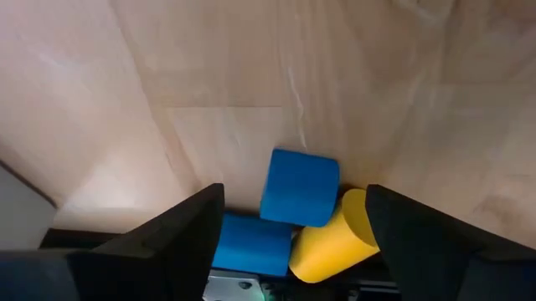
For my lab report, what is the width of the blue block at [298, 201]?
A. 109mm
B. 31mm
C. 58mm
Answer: B. 31mm
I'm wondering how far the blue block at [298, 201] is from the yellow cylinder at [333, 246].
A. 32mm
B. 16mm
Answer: A. 32mm
